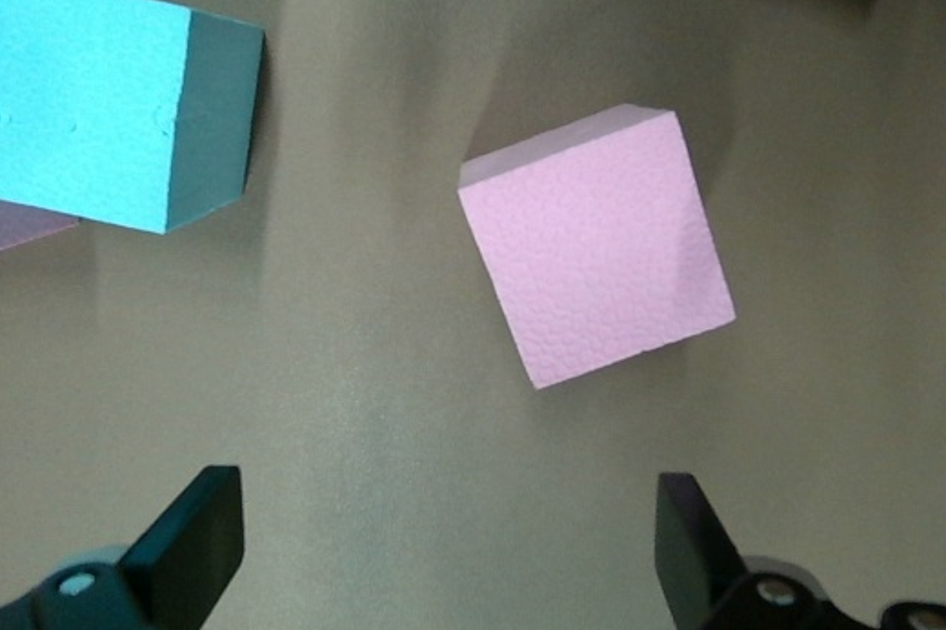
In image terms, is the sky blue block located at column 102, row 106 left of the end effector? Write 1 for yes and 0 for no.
1

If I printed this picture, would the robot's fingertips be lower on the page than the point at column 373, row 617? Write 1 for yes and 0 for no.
0

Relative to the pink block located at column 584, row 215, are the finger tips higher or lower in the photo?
lower

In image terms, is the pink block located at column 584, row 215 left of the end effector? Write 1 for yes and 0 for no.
0

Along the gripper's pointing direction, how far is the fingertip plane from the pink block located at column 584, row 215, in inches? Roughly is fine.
1

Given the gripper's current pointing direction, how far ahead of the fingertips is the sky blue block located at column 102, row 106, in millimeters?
25

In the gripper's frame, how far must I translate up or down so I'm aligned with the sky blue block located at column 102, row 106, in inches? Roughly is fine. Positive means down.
-4

